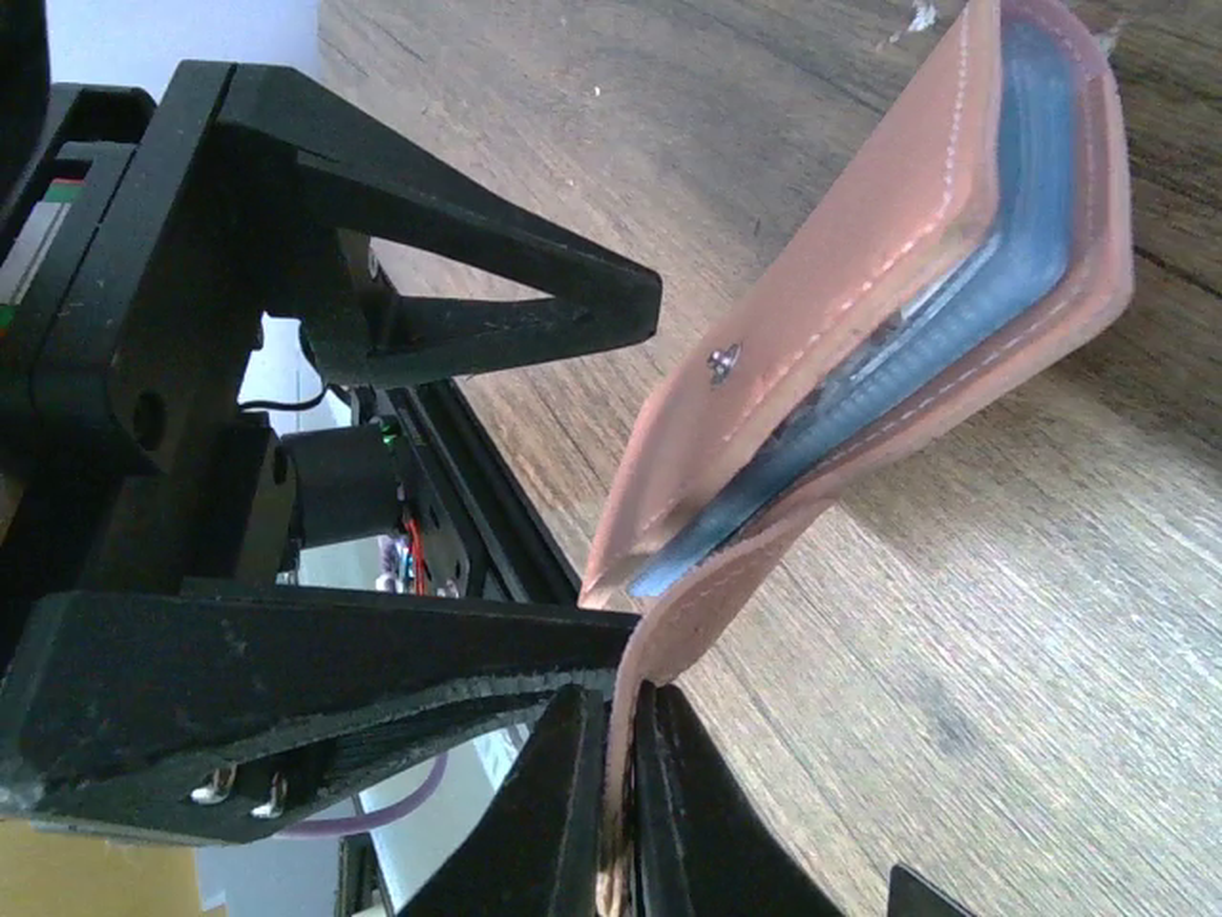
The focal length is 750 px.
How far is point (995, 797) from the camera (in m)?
0.142
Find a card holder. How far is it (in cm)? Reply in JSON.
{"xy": [965, 256], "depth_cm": 6.8}
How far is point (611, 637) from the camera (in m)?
0.101
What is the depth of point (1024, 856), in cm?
13.9
